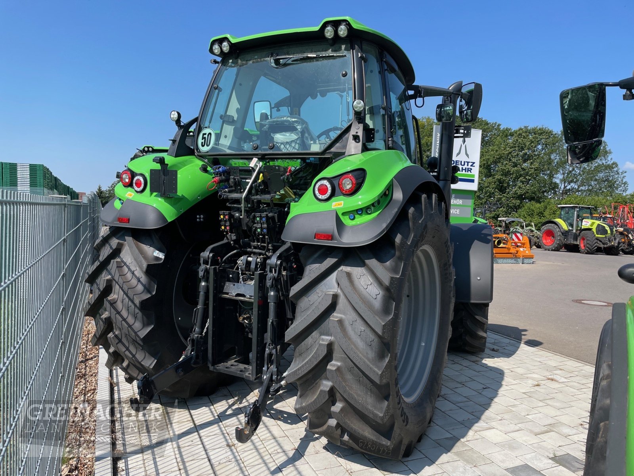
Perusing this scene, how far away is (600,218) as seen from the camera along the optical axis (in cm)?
2281

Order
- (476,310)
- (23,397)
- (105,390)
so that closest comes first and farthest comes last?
(23,397) < (105,390) < (476,310)

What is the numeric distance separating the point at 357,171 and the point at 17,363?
186 centimetres

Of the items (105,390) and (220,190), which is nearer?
(220,190)

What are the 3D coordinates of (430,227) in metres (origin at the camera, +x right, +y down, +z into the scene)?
(0.74, -0.07, 3.06)

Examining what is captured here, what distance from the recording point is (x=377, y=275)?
2.55 metres

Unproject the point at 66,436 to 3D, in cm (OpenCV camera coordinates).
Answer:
(-184, 146, 344)

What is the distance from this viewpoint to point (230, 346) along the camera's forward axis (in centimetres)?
353

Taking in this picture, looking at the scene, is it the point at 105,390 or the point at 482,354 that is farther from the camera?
the point at 482,354

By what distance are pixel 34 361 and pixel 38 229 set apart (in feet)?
2.17

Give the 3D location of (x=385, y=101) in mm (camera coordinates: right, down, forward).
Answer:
(511, -1021, 3496)

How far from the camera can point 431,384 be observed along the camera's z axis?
3.32m

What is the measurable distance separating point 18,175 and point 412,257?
42.9 ft

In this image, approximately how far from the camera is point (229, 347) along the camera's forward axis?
3.54 m

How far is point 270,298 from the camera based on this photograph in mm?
3051

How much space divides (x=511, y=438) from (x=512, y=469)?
1.47 feet

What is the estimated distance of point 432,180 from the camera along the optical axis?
322 cm

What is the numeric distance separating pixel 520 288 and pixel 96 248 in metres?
9.94

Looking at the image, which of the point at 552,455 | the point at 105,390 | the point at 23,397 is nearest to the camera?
the point at 23,397

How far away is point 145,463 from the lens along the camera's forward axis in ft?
9.76

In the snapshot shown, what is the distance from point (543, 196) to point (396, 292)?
4668cm

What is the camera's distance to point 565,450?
3195mm

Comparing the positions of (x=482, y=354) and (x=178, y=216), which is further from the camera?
(x=482, y=354)
